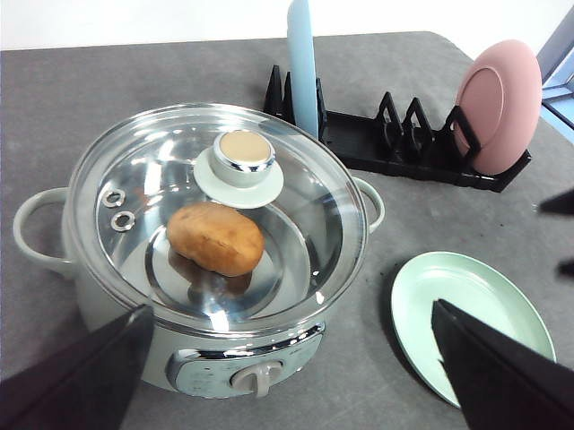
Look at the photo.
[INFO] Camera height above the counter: 39.7 centimetres
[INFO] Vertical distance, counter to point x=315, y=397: 0.0 centimetres
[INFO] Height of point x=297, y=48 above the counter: 17.4 centimetres
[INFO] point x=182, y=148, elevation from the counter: 11.9 centimetres
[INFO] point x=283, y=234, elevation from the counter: 4.0 centimetres
